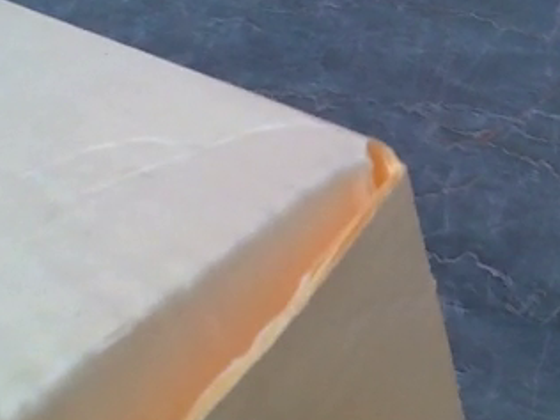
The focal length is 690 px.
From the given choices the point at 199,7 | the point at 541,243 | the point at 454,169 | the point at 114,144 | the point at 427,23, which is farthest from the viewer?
the point at 199,7

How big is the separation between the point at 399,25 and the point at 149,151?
0.226m

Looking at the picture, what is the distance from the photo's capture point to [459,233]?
228mm

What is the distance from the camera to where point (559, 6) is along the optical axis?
25.4 cm

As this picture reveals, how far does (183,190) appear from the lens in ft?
0.232

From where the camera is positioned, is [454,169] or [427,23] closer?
[454,169]

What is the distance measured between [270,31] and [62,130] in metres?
0.242

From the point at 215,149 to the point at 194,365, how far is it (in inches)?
0.96

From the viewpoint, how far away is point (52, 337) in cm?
5.9

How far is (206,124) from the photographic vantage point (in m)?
0.080

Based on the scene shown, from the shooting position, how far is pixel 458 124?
0.249 meters

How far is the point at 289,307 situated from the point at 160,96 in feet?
0.115

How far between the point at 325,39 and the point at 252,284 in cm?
24.8

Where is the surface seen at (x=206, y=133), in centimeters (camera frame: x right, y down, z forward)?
(-0.8, -0.8, 7.8)

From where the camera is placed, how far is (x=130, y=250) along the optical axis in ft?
0.213

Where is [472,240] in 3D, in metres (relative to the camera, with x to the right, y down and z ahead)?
(0.063, 0.010, 0.225)

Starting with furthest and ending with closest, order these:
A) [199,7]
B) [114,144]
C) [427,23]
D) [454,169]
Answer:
1. [199,7]
2. [427,23]
3. [454,169]
4. [114,144]

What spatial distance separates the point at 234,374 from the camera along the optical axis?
0.062 m

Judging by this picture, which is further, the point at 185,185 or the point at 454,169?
the point at 454,169

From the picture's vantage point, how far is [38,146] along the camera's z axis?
0.083 metres

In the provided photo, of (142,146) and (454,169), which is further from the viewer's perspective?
(454,169)

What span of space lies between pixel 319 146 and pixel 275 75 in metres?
0.234

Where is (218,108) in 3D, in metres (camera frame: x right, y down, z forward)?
(-0.007, -0.012, 0.082)
